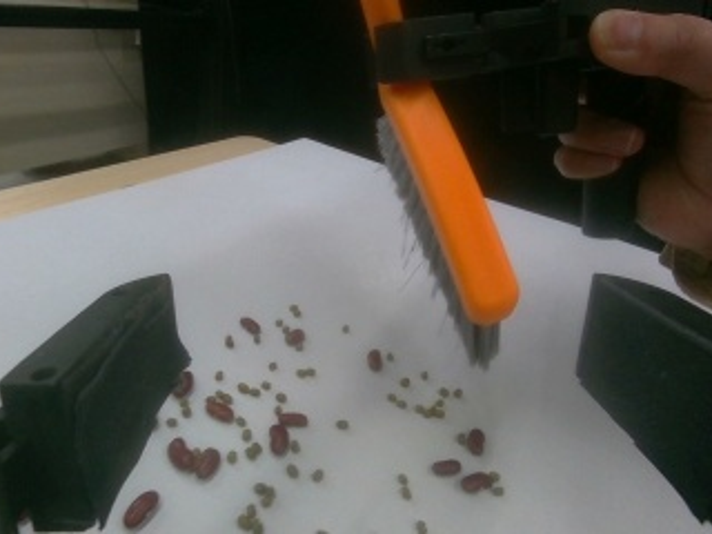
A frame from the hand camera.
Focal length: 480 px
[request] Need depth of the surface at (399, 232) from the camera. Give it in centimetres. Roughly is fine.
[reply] approximately 45 cm
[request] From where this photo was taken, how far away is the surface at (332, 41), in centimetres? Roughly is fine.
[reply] approximately 109 cm
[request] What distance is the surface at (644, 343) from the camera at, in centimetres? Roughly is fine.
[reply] approximately 8 cm
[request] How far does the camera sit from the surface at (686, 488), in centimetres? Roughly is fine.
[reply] approximately 7 cm
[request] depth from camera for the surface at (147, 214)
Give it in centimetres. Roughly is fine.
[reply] approximately 40 cm
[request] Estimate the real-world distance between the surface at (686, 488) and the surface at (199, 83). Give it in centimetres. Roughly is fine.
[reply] approximately 155 cm
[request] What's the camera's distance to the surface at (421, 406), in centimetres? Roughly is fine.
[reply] approximately 26 cm
